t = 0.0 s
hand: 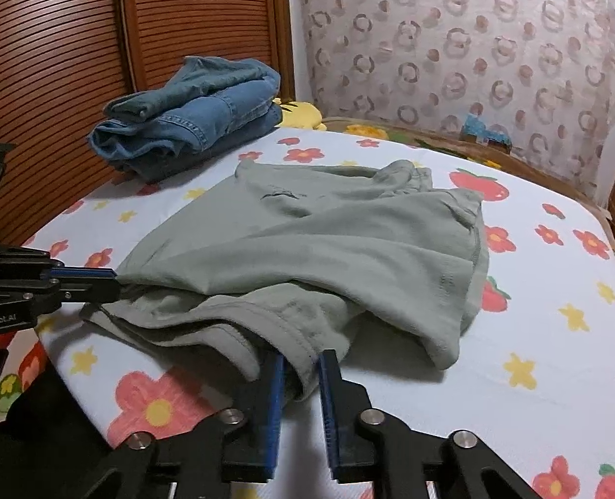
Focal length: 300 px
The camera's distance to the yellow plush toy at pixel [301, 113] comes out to 118.9 cm.
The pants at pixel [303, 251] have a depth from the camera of 17.0 cm.
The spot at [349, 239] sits 18.1 cm from the camera.
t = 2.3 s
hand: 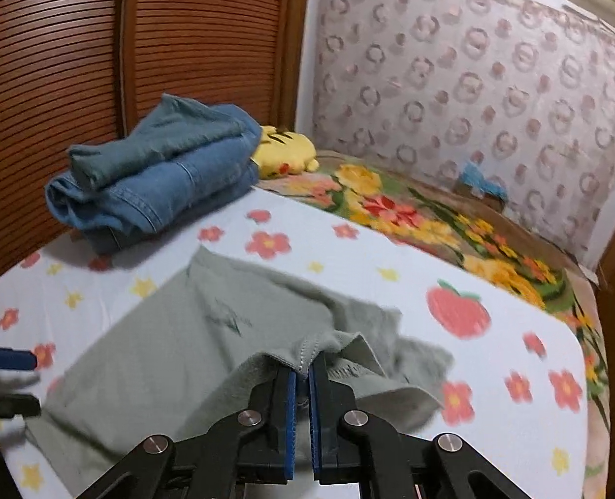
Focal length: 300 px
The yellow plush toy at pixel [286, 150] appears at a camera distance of 113.2 cm.
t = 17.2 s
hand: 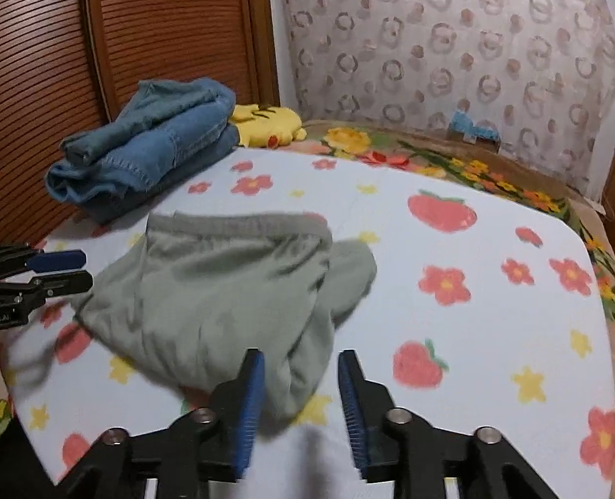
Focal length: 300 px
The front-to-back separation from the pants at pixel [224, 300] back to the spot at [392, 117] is 173.5 cm.
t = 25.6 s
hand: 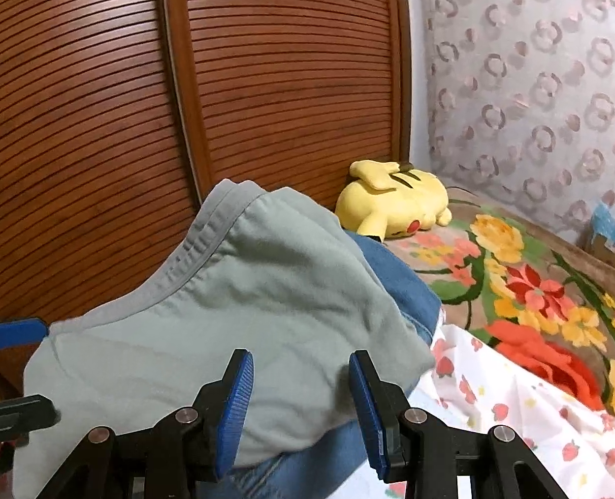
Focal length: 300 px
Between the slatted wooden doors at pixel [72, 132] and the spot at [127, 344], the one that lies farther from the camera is the slatted wooden doors at pixel [72, 132].
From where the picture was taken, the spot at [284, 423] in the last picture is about 11.2 cm away.
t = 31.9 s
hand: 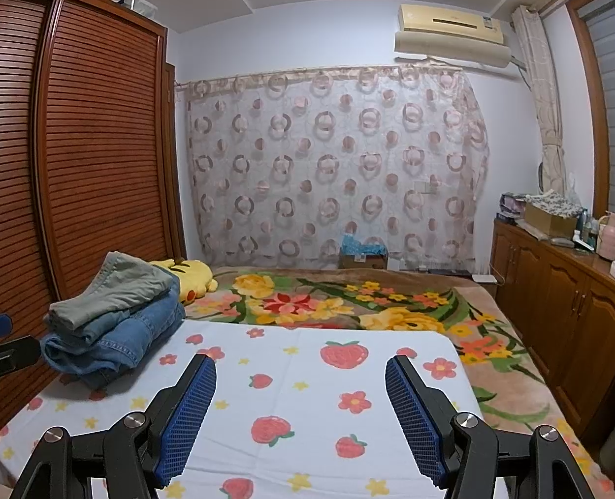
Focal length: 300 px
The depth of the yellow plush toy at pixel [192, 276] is 129.6 cm.
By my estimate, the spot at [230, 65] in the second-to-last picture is 56.7 cm from the camera.
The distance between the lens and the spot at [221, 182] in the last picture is 230.8 cm.
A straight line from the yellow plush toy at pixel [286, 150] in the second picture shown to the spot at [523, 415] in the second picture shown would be 110.2 cm long.
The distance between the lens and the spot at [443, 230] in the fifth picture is 209.1 cm.
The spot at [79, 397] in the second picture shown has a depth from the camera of 16.7 cm.
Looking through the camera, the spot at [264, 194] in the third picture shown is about 36.0 cm away.
